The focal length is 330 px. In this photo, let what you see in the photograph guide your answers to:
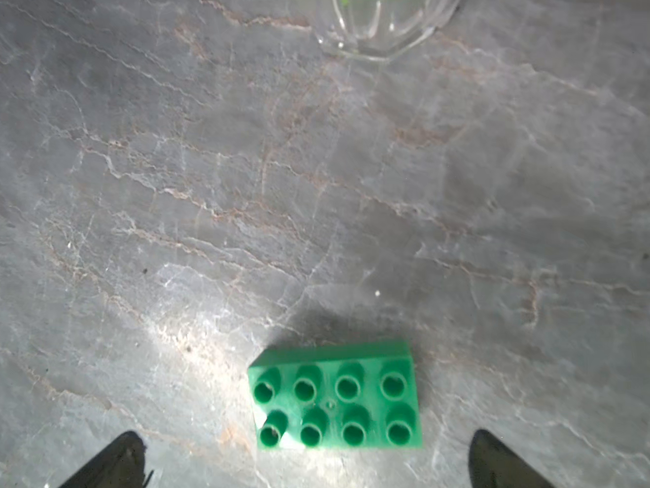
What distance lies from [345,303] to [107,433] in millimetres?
139

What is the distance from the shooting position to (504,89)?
129 mm

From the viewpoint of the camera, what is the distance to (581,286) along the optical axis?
0.127 m

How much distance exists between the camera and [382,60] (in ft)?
0.441

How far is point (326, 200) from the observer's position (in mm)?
140

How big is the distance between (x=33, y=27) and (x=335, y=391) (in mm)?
214

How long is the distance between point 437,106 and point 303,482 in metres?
0.160

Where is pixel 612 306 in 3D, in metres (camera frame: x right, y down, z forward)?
(0.104, 0.022, 0.126)

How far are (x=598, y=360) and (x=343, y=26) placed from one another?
150 millimetres

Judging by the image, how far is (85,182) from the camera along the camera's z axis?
157mm

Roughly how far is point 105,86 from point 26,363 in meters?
0.142

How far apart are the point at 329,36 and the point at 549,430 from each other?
166 millimetres

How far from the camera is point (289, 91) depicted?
141 mm

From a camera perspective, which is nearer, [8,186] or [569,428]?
[569,428]

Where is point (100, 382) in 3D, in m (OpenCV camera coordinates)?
(-0.115, 0.066, 0.160)

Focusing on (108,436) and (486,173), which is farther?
(108,436)

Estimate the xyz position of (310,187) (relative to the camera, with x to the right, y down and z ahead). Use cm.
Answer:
(-0.7, -2.2, 14.1)

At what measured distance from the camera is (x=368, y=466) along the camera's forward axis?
0.141 metres

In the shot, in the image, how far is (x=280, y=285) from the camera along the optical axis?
0.473 feet

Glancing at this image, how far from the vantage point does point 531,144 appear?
12.8 cm

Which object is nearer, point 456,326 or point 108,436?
point 456,326
